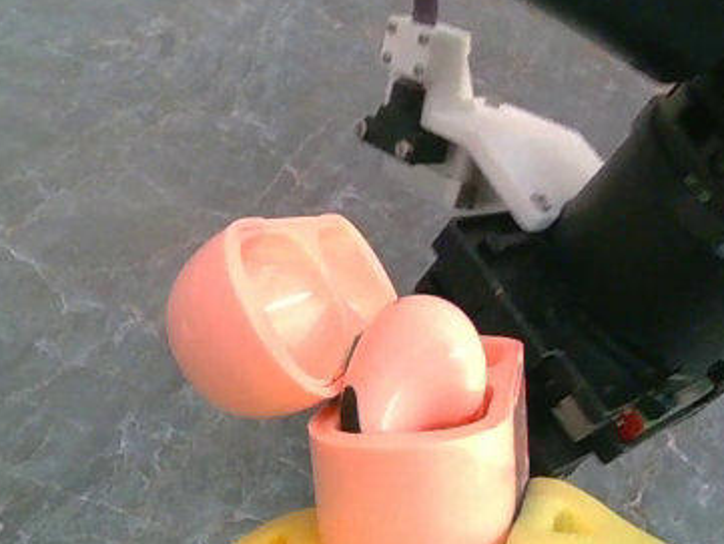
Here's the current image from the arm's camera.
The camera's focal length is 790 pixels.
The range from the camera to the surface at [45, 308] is 289 mm.
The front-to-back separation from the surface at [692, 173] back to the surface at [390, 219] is 222 mm.
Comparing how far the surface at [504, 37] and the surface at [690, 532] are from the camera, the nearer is the surface at [690, 532].
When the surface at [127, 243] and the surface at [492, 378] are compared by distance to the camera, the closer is the surface at [492, 378].
